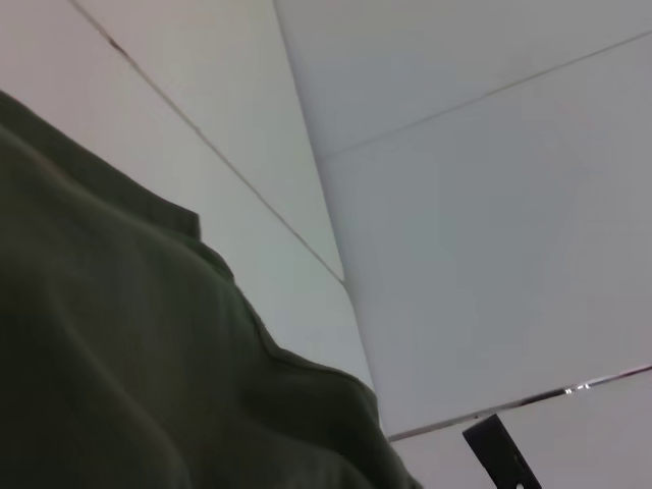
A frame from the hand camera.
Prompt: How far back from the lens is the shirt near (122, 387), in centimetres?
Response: Approximately 22.7 centimetres.

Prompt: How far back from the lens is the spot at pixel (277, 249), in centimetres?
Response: Approximately 51.2 centimetres.

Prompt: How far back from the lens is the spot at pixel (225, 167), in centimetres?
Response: Approximately 45.2 centimetres.

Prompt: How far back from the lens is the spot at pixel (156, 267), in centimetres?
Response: Approximately 28.1 centimetres.

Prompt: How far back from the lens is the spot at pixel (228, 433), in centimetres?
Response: Approximately 28.7 centimetres.

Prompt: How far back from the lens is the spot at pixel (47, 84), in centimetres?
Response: Approximately 26.1 centimetres.

